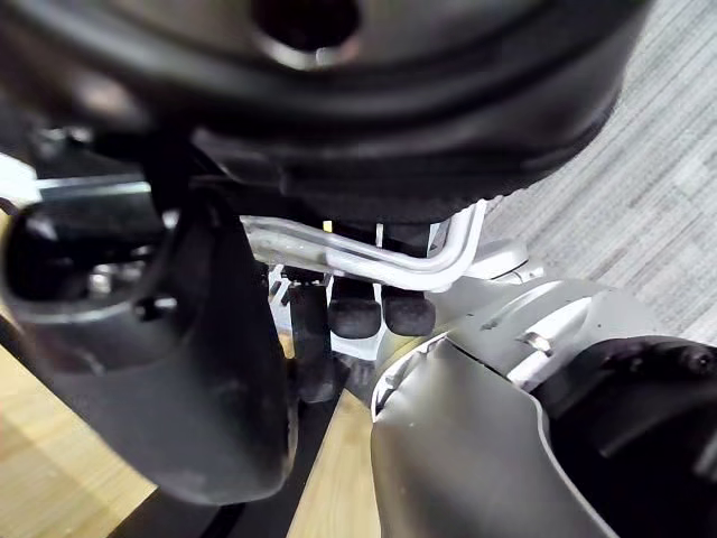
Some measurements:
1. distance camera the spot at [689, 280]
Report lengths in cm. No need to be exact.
Roughly 62 cm
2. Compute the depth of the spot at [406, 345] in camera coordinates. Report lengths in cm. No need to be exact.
Roughly 19 cm
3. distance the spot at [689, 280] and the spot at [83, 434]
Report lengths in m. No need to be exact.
Roughly 0.88 m
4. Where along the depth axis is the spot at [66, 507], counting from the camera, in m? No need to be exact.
Roughly 0.17 m
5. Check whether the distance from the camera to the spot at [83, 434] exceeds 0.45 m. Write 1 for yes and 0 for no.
0
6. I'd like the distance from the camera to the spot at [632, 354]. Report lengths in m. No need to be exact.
Roughly 0.14 m
